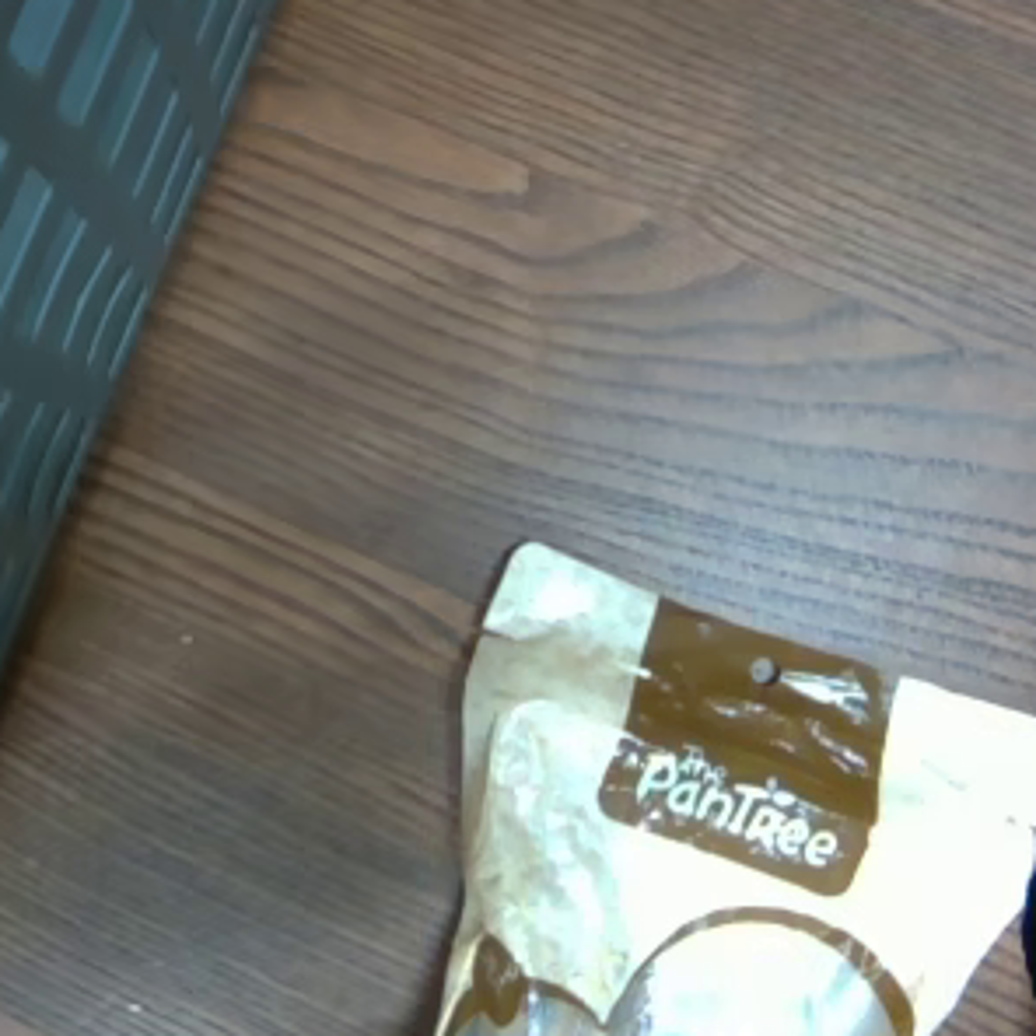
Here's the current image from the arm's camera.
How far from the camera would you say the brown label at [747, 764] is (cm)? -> Somewhere near 30.2 centimetres.
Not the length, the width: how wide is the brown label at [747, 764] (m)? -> Looks like 0.069 metres.
